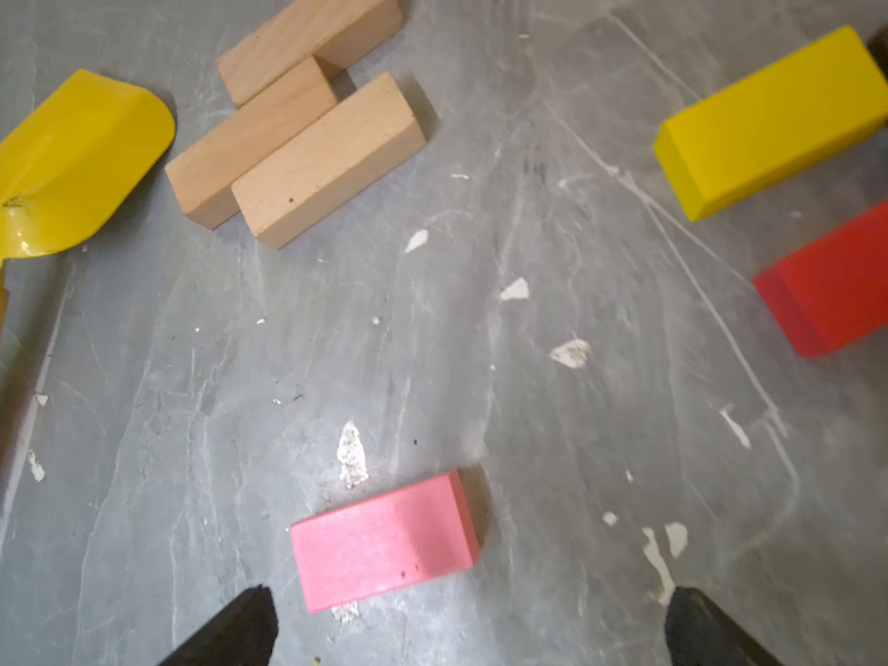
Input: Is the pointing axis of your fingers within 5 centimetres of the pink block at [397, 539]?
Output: yes
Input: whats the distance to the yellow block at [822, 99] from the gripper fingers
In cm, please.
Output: 17.3 centimetres
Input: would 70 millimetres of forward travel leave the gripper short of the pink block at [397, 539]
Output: no
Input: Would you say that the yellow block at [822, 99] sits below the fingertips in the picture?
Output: no
